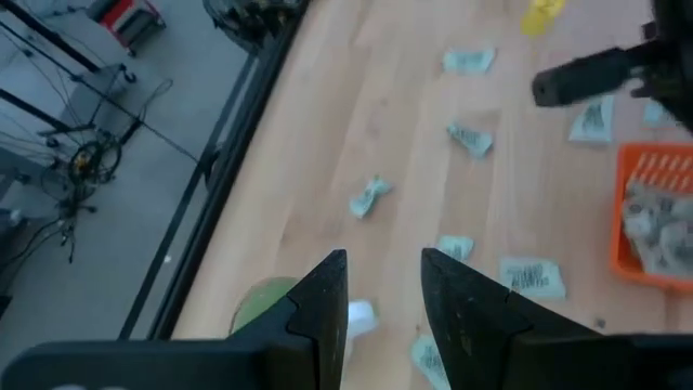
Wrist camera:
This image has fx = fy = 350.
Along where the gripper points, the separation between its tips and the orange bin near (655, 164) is 0.186 m.
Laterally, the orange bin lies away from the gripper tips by 0.244 m right.
